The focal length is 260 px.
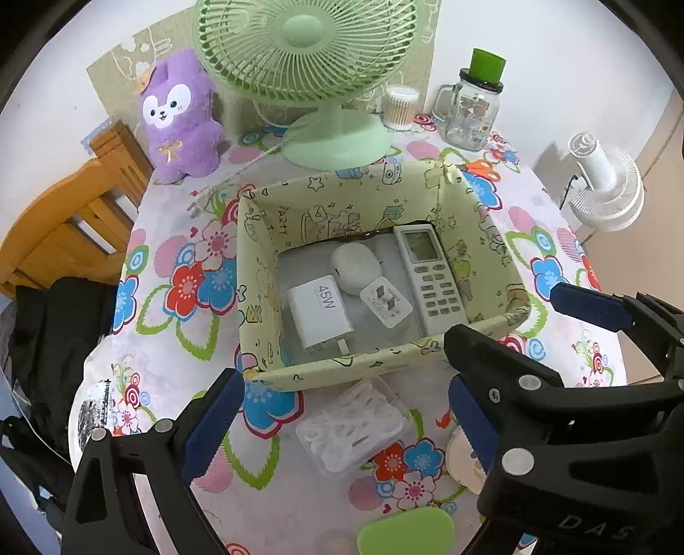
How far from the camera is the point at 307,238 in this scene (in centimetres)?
25.5

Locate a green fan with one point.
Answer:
[308,51]

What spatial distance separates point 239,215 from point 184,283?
0.488 feet

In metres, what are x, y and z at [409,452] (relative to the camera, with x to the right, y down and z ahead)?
(0.059, 0.141, 0.205)

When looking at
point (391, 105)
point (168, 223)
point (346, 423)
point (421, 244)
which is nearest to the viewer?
point (346, 423)

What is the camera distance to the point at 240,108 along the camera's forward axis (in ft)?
1.15

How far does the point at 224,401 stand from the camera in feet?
0.29

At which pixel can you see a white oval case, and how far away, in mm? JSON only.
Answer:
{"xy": [355, 268], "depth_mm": 244}

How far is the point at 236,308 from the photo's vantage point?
26.1cm

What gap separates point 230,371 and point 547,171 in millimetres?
1002

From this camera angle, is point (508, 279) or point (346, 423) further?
point (346, 423)

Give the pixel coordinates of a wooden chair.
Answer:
[64,222]

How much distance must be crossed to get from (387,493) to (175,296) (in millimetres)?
311

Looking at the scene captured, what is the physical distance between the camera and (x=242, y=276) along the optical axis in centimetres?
16.6

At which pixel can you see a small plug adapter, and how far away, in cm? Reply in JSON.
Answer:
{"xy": [386, 302], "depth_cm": 20.6}

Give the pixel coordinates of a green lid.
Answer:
(406, 532)

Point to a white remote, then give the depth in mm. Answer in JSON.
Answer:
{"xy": [430, 278], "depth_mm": 239}

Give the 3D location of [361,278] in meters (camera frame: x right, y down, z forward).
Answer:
(0.016, -0.018, 0.241)

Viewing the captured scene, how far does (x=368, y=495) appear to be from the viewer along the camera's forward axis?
18.9 cm

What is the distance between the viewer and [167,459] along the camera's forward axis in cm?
5.1

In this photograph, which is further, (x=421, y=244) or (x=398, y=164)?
(x=421, y=244)

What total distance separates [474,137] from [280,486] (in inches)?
21.18

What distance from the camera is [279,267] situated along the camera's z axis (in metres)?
0.26
